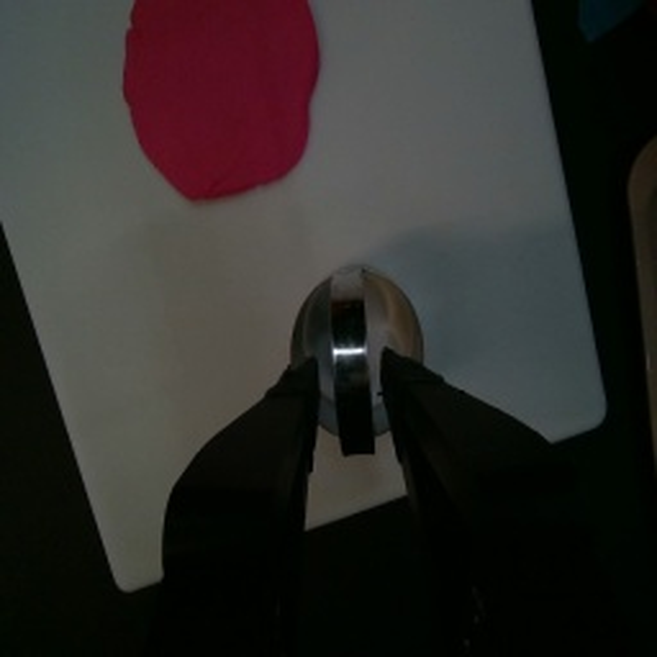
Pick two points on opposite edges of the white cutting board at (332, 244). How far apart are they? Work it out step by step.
Real size ≈ 25.8 cm
Opposite edges: (30, 302), (565, 200)
Size in the image = √((565 − 30)² + (302 − 200)²) = 545 px
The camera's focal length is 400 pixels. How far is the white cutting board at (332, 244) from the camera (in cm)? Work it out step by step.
Depth = focal length × real size ÷ size in the image = 400 × 25.8 ÷ 545 = 18.9 cm
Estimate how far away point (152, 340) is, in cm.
19.6
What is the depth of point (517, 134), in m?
0.179
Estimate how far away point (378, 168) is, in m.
0.182
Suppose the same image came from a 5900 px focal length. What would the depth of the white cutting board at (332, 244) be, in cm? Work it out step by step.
Depth = focal length × real size ÷ size in the image = 5900 × 25.8 ÷ 545 = 279.3 cm
